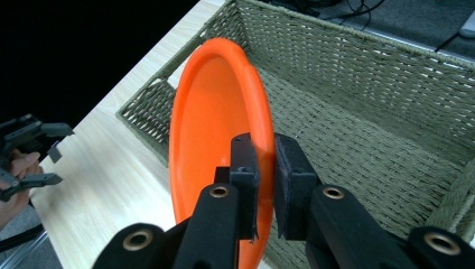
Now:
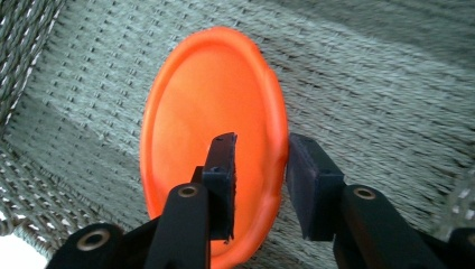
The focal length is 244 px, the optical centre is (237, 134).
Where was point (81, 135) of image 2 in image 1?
hidden
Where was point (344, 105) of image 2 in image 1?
[371, 163]
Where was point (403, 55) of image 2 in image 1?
[406, 144]
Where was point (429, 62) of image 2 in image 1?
[419, 150]
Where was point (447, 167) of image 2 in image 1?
[427, 205]
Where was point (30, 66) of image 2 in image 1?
hidden
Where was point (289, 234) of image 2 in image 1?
hidden
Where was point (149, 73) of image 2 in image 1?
hidden
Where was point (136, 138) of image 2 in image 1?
hidden
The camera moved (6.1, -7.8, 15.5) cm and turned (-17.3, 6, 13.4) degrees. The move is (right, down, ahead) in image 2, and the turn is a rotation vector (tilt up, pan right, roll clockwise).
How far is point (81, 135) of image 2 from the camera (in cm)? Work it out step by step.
Same point in image 1: hidden, so can't triangulate
Estimated depth ≈ 23.3 cm
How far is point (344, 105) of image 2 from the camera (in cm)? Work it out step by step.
Same point in image 1: (371, 163)
Lens distortion: small
Corrected for the turn = (371, 163) rotated by (17.3, -6, -13.4) degrees = (337, 61)
Disparity in y = 61 - 105 = -44 px
Pixels from centre = 61 - 134 = -73 px
Depth = (focal length * move down - pixels from centre * move ahead) / disparity = (244 * (-7.8) - (-73) * 15.5) / (-44) = (-1903.2 - (-1131.5)) / (-44) = -771.7 / (-44) = 17.5 cm
